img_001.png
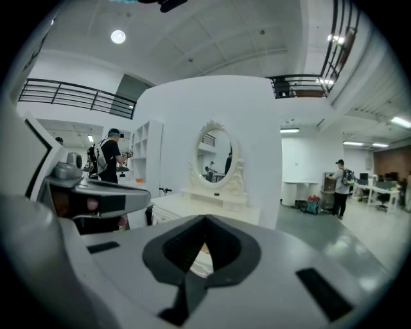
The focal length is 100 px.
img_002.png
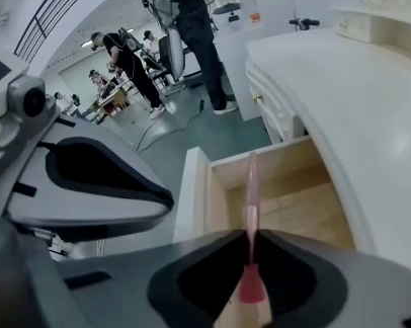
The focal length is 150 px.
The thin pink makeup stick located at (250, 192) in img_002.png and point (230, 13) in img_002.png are 253.5 cm apart.
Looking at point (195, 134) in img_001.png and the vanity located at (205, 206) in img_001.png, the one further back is point (195, 134) in img_001.png.
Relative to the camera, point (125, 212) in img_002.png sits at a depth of 9.5 cm.
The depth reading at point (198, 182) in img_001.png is 105.4 cm.
